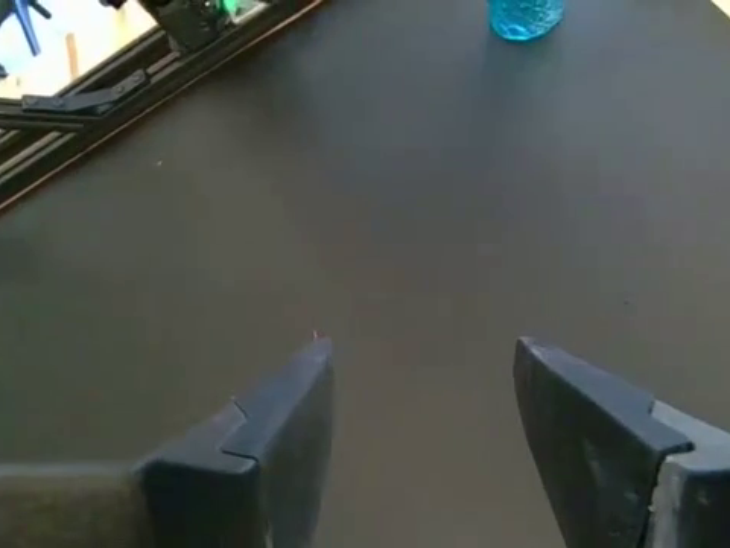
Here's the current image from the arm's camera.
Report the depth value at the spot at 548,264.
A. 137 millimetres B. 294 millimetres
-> B
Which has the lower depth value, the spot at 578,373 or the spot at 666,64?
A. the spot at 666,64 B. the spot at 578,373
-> B
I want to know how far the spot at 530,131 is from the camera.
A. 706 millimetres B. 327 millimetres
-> B
